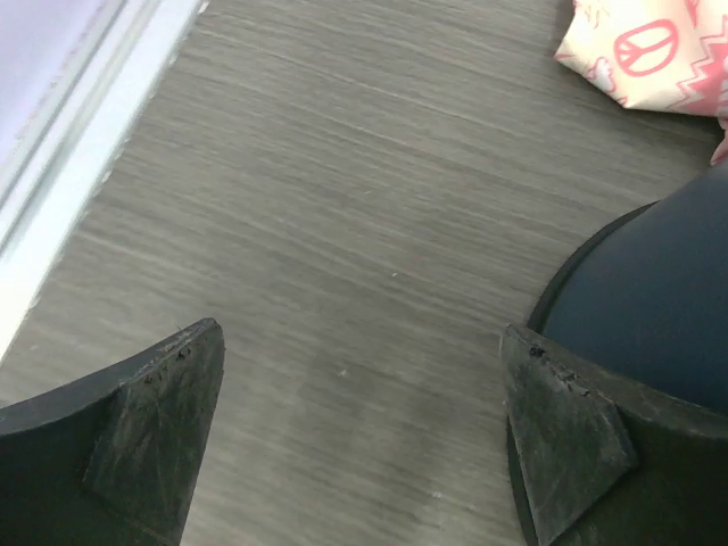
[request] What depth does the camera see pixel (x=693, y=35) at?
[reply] Roughly 21.9 centimeters from the viewpoint.
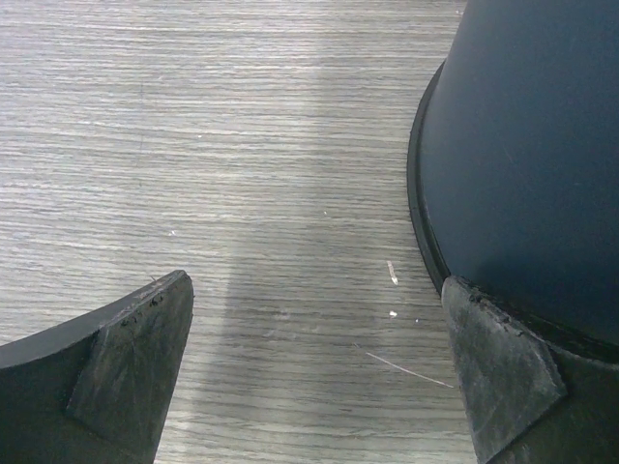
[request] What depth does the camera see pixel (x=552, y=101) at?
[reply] Roughly 8.3 centimeters from the viewpoint.
